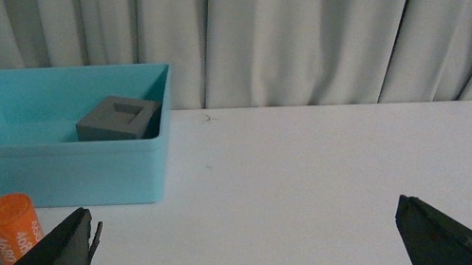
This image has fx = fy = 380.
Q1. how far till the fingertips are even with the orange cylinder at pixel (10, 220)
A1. 18.3 centimetres

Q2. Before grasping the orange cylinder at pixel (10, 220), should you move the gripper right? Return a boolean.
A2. false

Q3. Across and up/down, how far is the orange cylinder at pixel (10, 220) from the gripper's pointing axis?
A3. left: 18.4 centimetres; down: 18.3 centimetres

